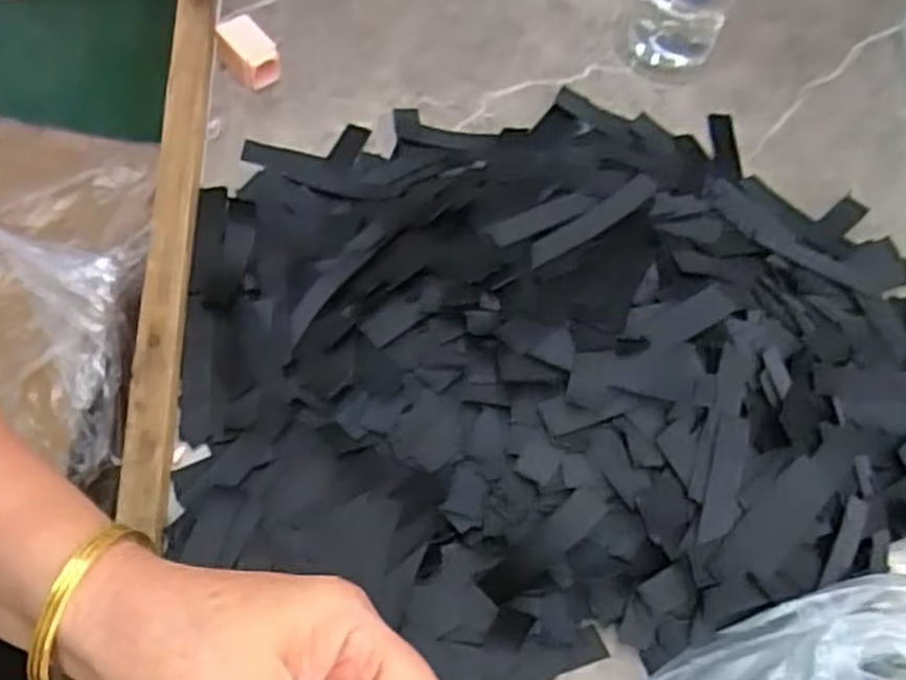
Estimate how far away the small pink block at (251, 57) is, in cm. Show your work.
Edges: (218, 21), (276, 82)
True span ≈ 5.0 cm
Apparent span = √((276 − 218)² + (82 − 21)²) = 84 px
Focal length ≈ 840 px
Distance = focal length × true span ÷ apparent span = 840 × 5.0 ÷ 84 = 50.0 cm
